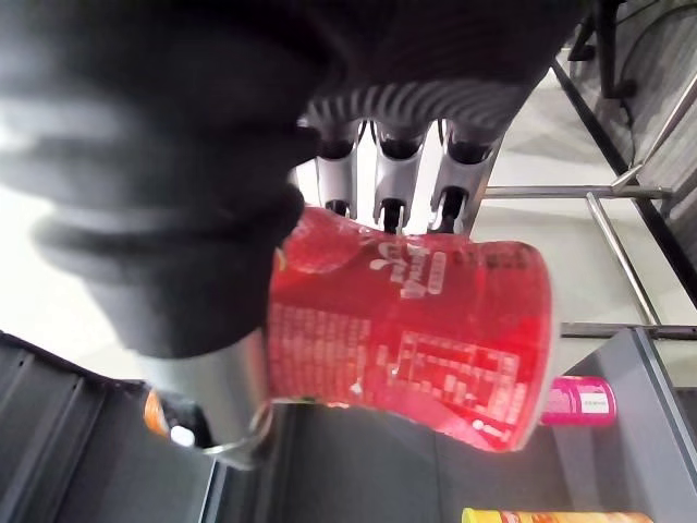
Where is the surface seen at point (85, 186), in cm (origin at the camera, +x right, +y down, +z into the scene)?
(-3.4, -1.2, 4.5)

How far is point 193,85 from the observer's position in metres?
0.041

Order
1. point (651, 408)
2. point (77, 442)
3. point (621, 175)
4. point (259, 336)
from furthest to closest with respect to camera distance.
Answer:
point (621, 175) → point (77, 442) → point (651, 408) → point (259, 336)

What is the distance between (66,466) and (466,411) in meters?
0.787

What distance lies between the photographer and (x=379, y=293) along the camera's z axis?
0.087m

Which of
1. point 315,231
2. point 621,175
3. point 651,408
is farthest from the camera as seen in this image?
point 621,175

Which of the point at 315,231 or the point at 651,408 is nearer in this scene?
the point at 315,231

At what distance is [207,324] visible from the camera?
61mm

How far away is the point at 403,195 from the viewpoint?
0.134m

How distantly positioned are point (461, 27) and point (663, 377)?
1.621 ft

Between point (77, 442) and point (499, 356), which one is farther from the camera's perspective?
point (77, 442)

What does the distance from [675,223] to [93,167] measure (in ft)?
3.558

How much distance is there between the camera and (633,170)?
81.7 centimetres

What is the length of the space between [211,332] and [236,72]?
43 mm

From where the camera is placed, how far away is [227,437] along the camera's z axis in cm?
7.6

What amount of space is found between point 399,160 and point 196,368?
0.321 feet

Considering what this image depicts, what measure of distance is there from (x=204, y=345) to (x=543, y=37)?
3.45 inches

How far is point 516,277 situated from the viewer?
0.288ft

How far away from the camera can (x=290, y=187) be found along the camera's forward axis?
0.062 metres

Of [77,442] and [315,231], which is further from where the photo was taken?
[77,442]

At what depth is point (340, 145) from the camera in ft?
0.401

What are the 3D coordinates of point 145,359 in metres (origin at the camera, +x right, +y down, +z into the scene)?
(-0.037, 0.016, 0.064)

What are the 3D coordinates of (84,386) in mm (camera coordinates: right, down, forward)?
(-498, 219, 644)
